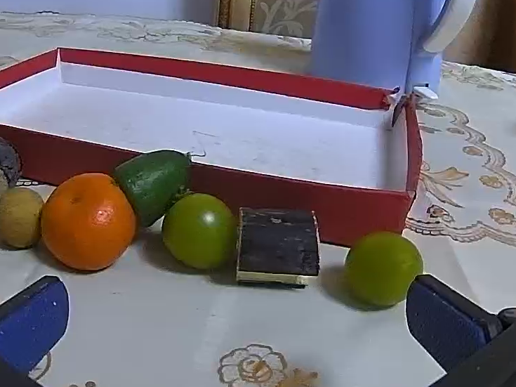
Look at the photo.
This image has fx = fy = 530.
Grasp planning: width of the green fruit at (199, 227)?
I'd estimate 3.2 cm.

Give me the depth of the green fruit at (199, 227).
It's roughly 22.6 cm from the lens.

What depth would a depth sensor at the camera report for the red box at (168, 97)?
45.1 cm from the camera.

